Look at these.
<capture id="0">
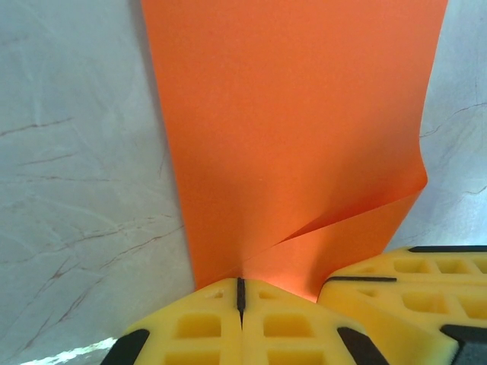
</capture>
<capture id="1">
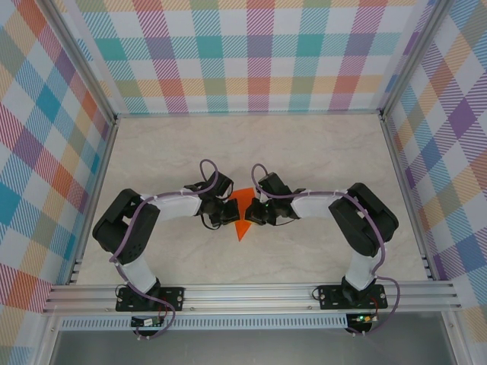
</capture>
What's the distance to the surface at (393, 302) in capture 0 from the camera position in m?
Depth: 0.083 metres.

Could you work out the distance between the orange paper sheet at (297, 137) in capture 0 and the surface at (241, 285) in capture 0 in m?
Around 0.045 metres.

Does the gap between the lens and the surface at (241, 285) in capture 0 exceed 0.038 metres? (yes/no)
yes

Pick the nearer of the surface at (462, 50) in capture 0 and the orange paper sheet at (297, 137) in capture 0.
The orange paper sheet at (297, 137) in capture 0 is closer.

